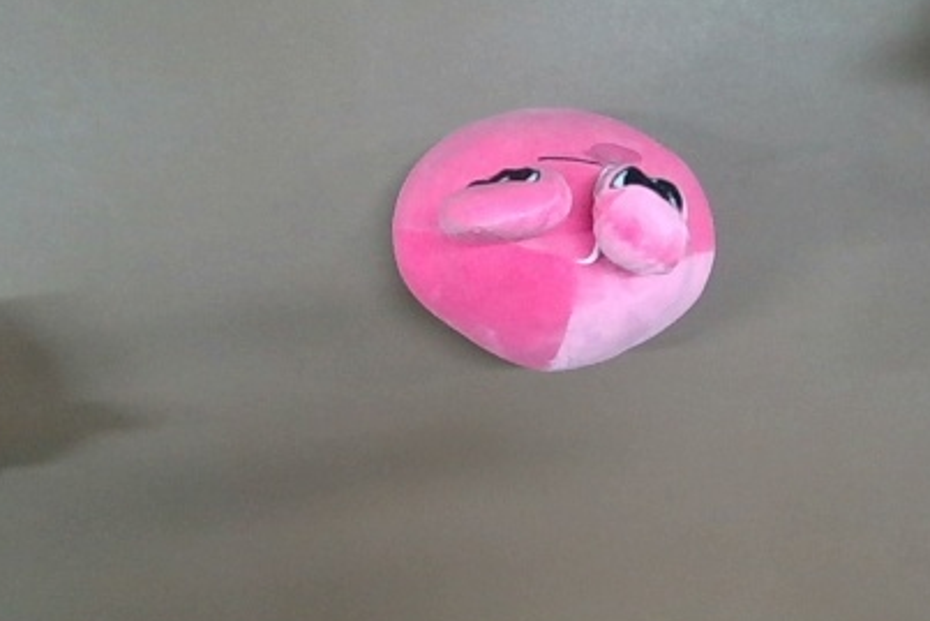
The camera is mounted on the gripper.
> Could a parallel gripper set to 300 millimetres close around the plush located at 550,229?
yes
